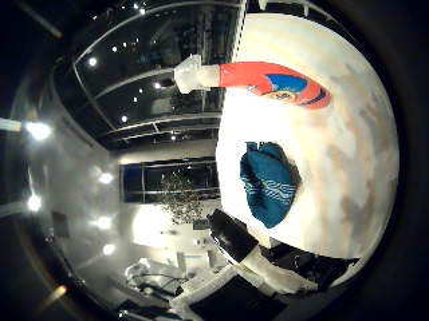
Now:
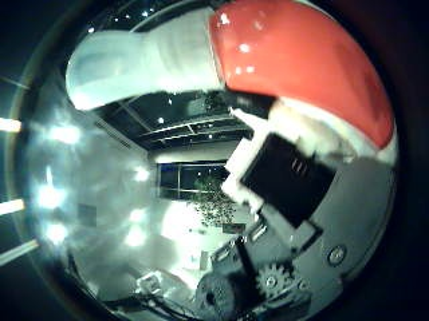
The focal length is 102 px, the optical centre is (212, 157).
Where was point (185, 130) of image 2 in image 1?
[150, 128]
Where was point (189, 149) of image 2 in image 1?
[153, 148]
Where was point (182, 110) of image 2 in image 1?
[147, 109]
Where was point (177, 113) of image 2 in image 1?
[143, 110]
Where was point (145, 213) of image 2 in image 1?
[114, 219]
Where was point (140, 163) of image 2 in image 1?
[103, 165]
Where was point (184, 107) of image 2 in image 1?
[148, 106]
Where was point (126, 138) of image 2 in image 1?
[90, 137]
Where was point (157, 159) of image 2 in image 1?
[120, 160]
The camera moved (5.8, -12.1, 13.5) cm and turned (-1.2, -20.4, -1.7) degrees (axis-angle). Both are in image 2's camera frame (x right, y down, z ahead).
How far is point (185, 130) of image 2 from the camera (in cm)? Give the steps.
In image 1: (150, 128)
Lens distortion: too large to triangulate
Estimated depth ≈ 297.9 cm
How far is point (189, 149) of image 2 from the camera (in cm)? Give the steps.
In image 1: (153, 148)
Lens distortion: too large to triangulate
Estimated depth ≈ 318.0 cm
